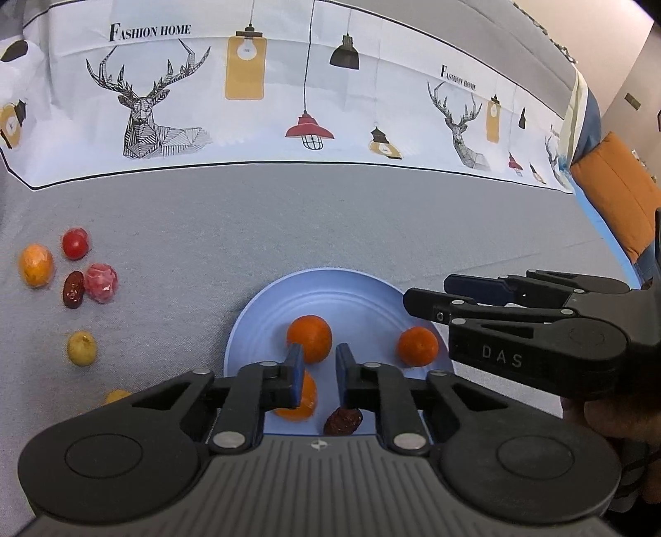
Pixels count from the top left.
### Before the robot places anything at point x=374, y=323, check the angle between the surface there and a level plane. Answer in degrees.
4 deg

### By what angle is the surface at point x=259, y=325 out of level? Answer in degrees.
40 deg

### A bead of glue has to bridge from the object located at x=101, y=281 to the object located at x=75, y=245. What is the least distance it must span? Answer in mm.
34 mm

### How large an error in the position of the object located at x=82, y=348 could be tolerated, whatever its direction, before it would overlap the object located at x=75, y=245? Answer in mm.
81 mm

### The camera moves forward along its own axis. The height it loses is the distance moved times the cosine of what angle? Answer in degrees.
40 deg

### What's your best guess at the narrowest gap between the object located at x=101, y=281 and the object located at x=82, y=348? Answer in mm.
34 mm

